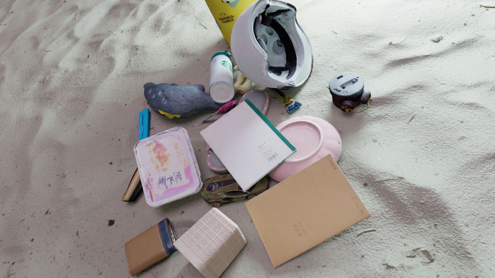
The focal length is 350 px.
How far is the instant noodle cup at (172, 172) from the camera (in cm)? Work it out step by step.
Edge pixels: (156, 133), (178, 199)
Real span across the view ≈ 16.8 cm
Apparent span = √((178 - 156)² + (199 - 133)²) = 70 px
Distance = focal length · real span / apparent span = 350 · 16.8 / 70 = 84.0 cm
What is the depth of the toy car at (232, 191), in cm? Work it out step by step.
Edge pixels: (201, 194), (268, 178)
Real span across the view ≈ 15.8 cm
Apparent span = √((268 - 201)² + (194 - 178)²) = 69 px
Distance = focal length · real span / apparent span = 350 · 15.8 / 69 = 80.1 cm
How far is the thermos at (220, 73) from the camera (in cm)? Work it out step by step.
Edge pixels: (218, 51), (223, 103)
Real span across the view ≈ 14.9 cm
Apparent span = √((223 - 218)² + (103 - 51)²) = 52 px
Distance = focal length · real span / apparent span = 350 · 14.9 / 52 = 100.3 cm
